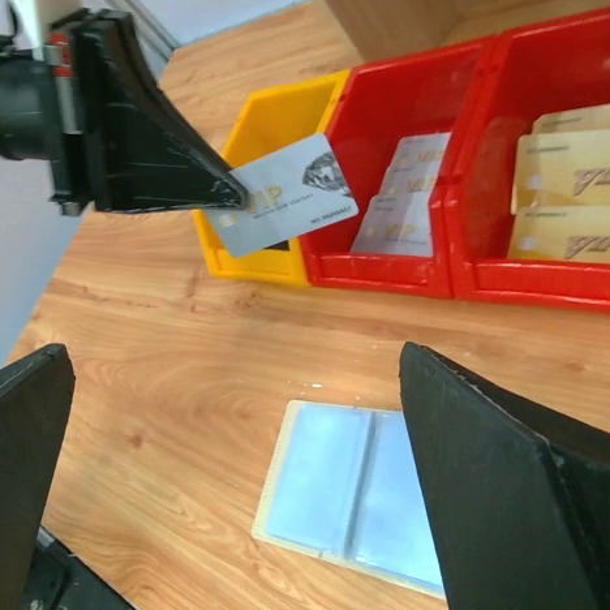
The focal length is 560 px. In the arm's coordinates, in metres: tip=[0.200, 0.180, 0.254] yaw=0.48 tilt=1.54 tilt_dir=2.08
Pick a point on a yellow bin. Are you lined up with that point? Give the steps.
Yellow bin: pixel (287, 111)
Where the gripper would land if it went straight down: (501, 542)
Error right in the picture ≈ -0.073 m
Error up in the picture ≈ 0.386 m
Picture right, in the arm's axes = (cos(yaw), sin(yaw)) = (cos(0.48), sin(0.48)) = (0.887, 0.462)
Picture up, in the arm's axes = (-sin(yaw), cos(yaw)) = (-0.462, 0.887)
Move = error right * picture right + error up * picture up = -0.073 * (0.887, 0.462) + 0.386 * (-0.462, 0.887) = (-0.243, 0.309) m
Goal = tip + move = (0.200, 0.180) + (-0.243, 0.309) = (-0.043, 0.489) m
Distance to move = sqrt((-0.243)^2 + 0.309^2) = 0.393 m
Lined up (within 0.02 m)? 0.393 >= 0.02, so no
